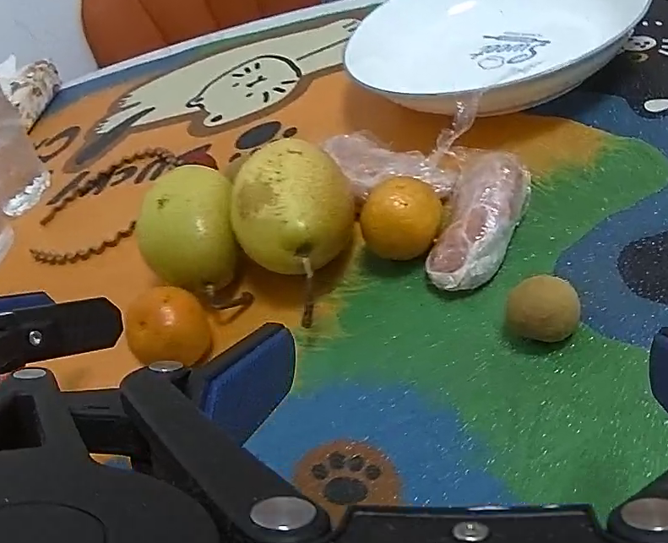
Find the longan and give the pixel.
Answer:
(541, 308)

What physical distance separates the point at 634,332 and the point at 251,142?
31.3cm

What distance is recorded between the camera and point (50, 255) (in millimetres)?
456

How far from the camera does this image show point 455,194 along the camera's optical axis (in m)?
0.293

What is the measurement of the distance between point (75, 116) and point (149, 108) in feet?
0.513

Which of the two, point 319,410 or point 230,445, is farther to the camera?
point 319,410

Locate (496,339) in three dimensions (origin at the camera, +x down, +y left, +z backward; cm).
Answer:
(2.8, -6.5, -24.9)

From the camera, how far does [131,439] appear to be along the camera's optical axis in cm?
9.2

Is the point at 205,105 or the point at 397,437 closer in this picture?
the point at 397,437

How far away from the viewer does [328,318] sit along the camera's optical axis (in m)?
0.297

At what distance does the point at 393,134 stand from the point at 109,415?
1.046 ft

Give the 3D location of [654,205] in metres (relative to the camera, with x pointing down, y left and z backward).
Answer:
(-0.028, -0.145, -0.259)

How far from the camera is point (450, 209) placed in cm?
28.9

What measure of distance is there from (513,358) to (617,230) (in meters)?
0.078

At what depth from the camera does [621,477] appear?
186mm

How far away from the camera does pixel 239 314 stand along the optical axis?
1.062 ft

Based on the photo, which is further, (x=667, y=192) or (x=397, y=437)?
(x=667, y=192)

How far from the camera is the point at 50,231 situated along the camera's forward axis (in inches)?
19.33
